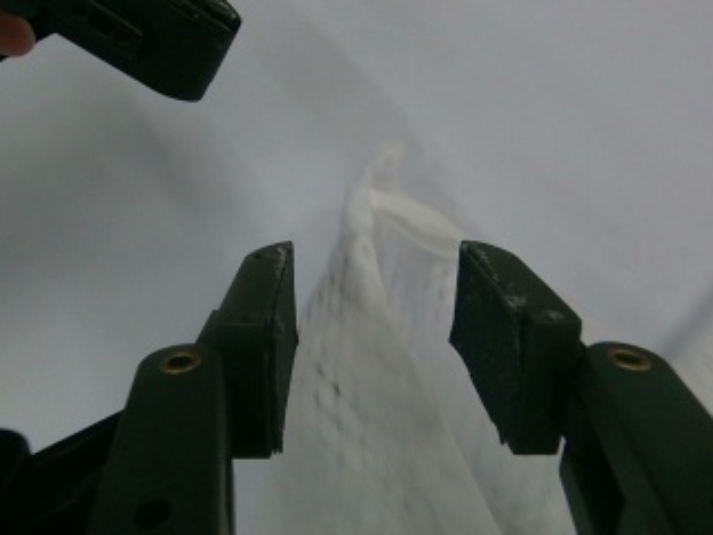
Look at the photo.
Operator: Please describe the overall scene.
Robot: Two dark gripper jaws are open on either side of a white, textured cloth with a raised, pointed fold. The cloth lies against a plain, pale background. Part of another dark object and a fingertip are visible in the upper left corner.
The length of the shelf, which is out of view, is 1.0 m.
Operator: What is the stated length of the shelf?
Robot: The stated length of the shelf is 1.0 m.
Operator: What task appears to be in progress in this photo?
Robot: The gripper appears to be positioned to grasp or manipulate a white cloth.
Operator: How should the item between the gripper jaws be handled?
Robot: Pinch the raised fold gently.
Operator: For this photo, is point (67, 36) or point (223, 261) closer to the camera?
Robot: point (67, 36)
